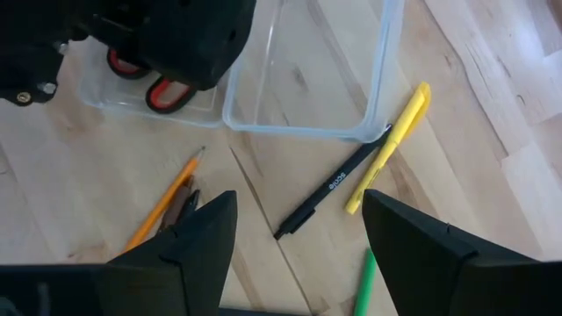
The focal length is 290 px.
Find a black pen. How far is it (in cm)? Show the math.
Position in the image: (305, 211)
Opposite edges: (277, 239), (391, 125)
Size in the image = sqrt((391 - 277)^2 + (239 - 125)^2) = 161 px
Physical size ≈ 14.6 cm
Depth = focal length * physical size / size in the image = 290 * 14.6 / 161 = 26.3 cm
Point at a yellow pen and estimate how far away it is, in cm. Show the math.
Position in the image: (413, 114)
Opposite edges: (351, 214), (430, 86)
Size in the image = sqrt((430 - 351)^2 + (214 - 86)^2) = 150 px
Physical size ≈ 13.9 cm
Depth = focal length * physical size / size in the image = 290 * 13.9 / 150 = 26.9 cm
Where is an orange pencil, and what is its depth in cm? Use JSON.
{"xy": [141, 233], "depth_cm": 24.4}
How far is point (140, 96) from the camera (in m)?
0.253
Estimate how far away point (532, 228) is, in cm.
26.7
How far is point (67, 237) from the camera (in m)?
0.244
